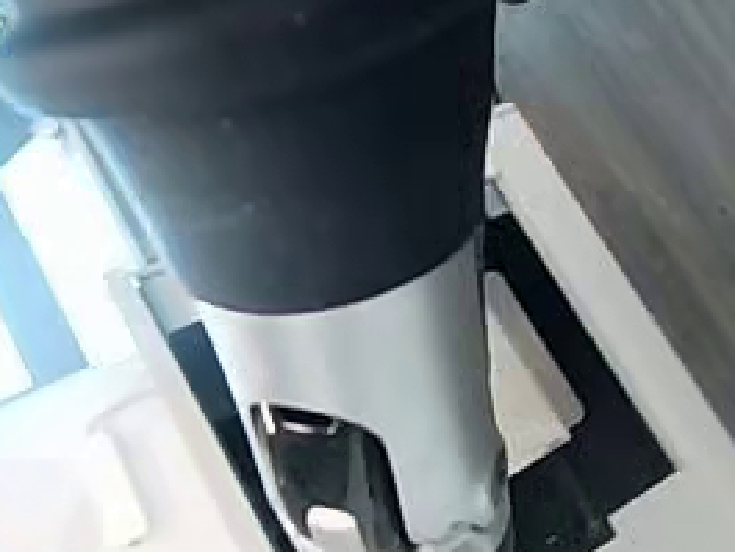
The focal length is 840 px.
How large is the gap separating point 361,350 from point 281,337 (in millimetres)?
12

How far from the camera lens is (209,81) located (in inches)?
3.45

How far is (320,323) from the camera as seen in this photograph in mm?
110

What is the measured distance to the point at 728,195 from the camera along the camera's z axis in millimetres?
970

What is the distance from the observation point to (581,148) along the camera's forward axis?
1159mm

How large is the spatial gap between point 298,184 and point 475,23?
3.1 cm

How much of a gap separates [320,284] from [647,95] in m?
1.003

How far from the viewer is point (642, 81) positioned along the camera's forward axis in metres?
1.018

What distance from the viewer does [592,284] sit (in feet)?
4.002

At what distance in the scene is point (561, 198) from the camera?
124.3 centimetres

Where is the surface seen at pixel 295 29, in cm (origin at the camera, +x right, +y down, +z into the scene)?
(-0.8, -2.6, 8.8)

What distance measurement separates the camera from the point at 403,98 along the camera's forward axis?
3.86 inches

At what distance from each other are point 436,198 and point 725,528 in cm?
127.8

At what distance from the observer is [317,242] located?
10.2 cm

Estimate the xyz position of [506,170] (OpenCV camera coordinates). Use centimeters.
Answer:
(21.2, -16.2, 126.2)

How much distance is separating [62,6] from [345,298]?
0.047 metres

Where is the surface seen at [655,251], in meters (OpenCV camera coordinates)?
(0.386, -0.035, 1.104)
